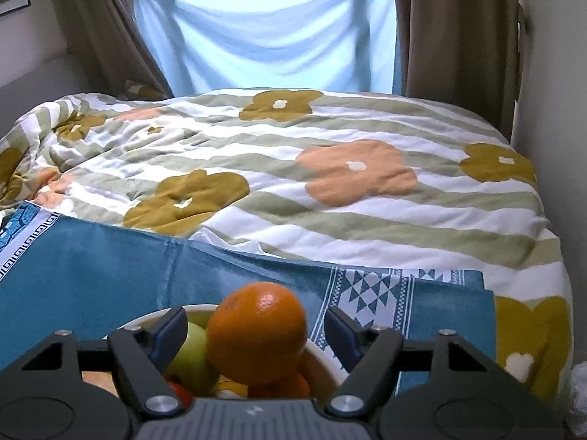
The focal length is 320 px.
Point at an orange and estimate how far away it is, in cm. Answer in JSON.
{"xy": [257, 332], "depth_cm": 15.2}
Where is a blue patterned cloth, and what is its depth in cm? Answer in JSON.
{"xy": [50, 272], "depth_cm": 32.0}
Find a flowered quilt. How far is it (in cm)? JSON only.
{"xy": [367, 179], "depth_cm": 65.8}
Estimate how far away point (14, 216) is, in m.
0.437
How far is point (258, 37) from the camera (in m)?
1.268
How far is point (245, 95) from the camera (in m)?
1.138
